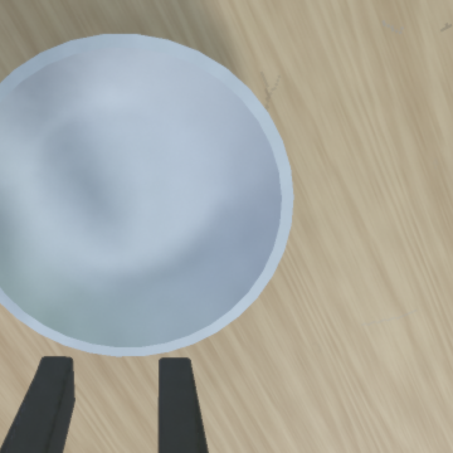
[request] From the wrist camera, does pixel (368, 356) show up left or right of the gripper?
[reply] right
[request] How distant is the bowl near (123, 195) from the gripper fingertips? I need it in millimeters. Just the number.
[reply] 50
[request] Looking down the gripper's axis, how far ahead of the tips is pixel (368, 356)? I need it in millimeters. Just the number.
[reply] 37
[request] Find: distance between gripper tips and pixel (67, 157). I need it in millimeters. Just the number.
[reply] 60
